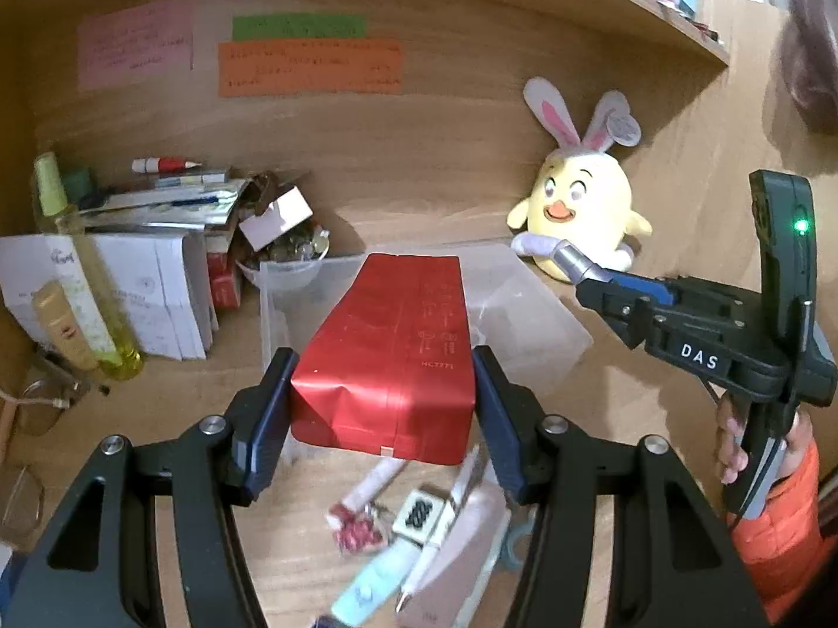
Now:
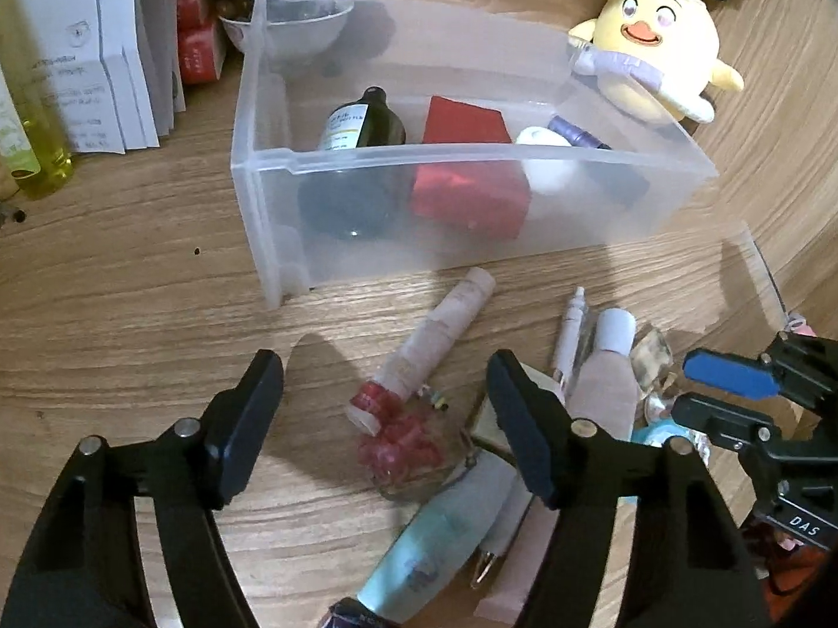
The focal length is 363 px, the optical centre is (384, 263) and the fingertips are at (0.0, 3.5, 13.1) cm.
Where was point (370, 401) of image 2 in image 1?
[337, 511]
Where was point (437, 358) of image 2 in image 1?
[376, 490]
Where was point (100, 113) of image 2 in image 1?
[163, 333]
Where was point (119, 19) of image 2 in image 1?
[176, 285]
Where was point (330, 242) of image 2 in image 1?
[319, 439]
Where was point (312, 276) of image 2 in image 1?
[308, 451]
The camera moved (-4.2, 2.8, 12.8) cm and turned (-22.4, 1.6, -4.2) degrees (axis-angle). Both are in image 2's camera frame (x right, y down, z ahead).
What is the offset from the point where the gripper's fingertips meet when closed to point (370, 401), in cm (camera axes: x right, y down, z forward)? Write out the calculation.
In image 1: (337, 511)
Lens distortion: too large to triangulate
Depth: about 11.6 cm
Right of the camera: about -0.5 cm
Down from the camera: about 4.7 cm
Offset = (right, down, depth) - fingertips = (-0.5, 4.7, 11.6) - (0.0, 3.5, 13.1) = (-0.5, 1.2, -1.5) cm
Between the fingers? yes
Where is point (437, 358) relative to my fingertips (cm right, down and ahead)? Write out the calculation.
In image 1: (376, 490)
Lens distortion: too large to triangulate
Depth: about 13.5 cm
Right of the camera: about 2.0 cm
Down from the camera: about 3.7 cm
Offset = (right, down, depth) - fingertips = (2.0, 3.7, 13.5) - (0.0, 3.5, 13.1) = (2.0, 0.2, 0.4) cm
Between the fingers? maybe
